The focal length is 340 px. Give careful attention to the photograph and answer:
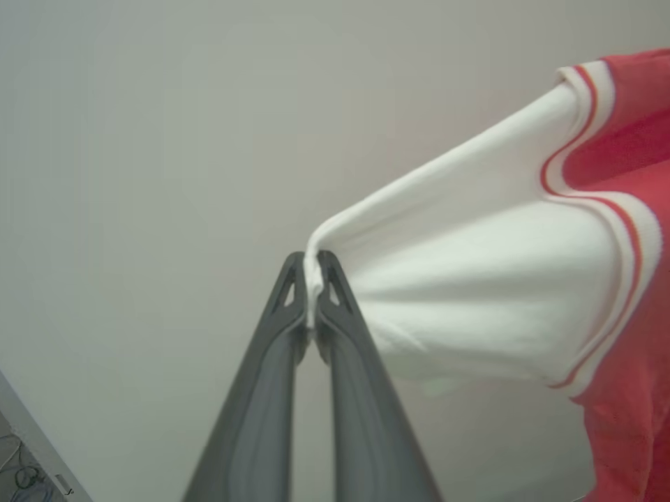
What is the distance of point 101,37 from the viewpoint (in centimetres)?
22.8

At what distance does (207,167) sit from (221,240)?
0.209 feet

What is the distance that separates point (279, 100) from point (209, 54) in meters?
0.062

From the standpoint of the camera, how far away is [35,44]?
0.221m

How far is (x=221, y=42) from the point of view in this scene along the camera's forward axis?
0.790 ft

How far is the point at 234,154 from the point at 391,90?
0.135 m

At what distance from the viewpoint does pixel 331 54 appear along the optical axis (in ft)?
0.835

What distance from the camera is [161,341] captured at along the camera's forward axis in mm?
316

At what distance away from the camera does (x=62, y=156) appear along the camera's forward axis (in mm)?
248

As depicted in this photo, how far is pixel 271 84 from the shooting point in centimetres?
25.5

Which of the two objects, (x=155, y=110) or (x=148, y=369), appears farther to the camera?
(x=148, y=369)

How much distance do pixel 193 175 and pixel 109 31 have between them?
121 mm

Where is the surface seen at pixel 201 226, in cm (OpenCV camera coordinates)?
(-11.6, -2.1, 28.5)

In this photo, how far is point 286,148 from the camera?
0.272 m

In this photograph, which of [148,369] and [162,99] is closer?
[162,99]

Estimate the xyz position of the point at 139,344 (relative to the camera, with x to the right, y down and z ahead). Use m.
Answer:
(-0.189, 0.091, 0.314)
